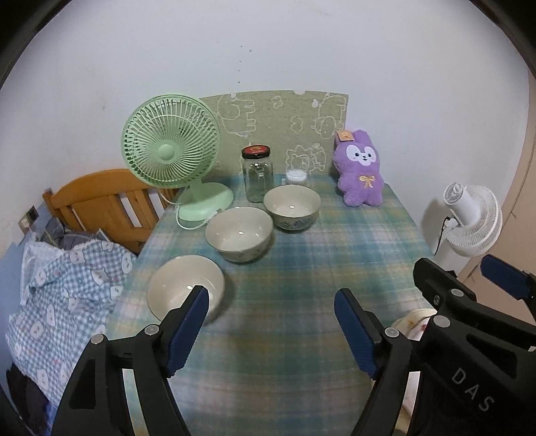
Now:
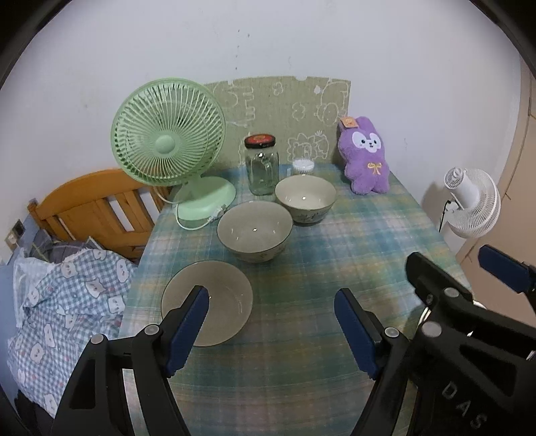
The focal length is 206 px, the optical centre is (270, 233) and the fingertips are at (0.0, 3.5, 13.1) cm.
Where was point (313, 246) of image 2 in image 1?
[294, 252]
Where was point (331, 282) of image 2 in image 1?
[307, 286]
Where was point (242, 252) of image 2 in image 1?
[222, 250]
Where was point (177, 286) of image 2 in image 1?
[163, 276]
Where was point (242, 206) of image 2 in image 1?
[230, 211]
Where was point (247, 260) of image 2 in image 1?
[230, 259]
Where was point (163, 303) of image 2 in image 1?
[150, 287]
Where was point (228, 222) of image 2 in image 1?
[215, 224]
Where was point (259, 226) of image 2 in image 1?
[243, 230]
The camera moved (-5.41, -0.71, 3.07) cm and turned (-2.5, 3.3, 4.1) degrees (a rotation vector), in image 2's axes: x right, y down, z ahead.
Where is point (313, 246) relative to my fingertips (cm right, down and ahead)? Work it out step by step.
Match in image 1: (294, 252)
Lens distortion: small
Without the rotation = (294, 252) rotated by (2.5, -3.3, -4.1) degrees = (283, 242)
Parallax in x = 283 - 313 = -30 px
Pixels from centre = 283 - 270 = 13 px
Depth = (focal length · move right - pixels from centre · move ahead) / parallax = (206 · (-5.41) - 13 · 3.07) / (-30) = (-1114.46 - 39.91) / (-30) = -1154.37 / (-30) = 38.5 cm
Right of the camera ≈ 8.1 cm
Down from the camera ≈ 2.3 cm
From the fingertips = (right, down, depth) - fingertips = (8.1, 2.3, 38.5) - (0.0, 3.5, 13.1) = (8.1, -1.2, 25.4) cm
Between the fingers? no
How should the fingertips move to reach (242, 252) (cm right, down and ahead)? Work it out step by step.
Match in image 1: (222, 250)
Lens distortion: small
Without the rotation = (222, 250) rotated by (2.5, -3.3, -4.1) degrees = (211, 245)
Parallax in x = 211 - 242 = -31 px
Pixels from centre = 211 - 270 = -59 px
Depth = (focal length · move right - pixels from centre · move ahead) / parallax = (206 · (-5.41) - (-59) · 3.07) / (-31) = (-1114.46 - (-181.13)) / (-31) = -933.33 / (-31) = 30.1 cm
Right of the camera = (x - centre x) · depth / focal length = (242 - 270) · 30.1 / 206 = -4.1 cm
Down from the camera = (y - centre y) · depth / focal length = (252 - 233) · 30.1 / 206 = 2.8 cm
From the fingertips = (right, down, depth) - fingertips = (-4.1, 2.8, 30.1) - (0.0, 3.5, 13.1) = (-4.1, -0.7, 17.0) cm
Between the fingers? no
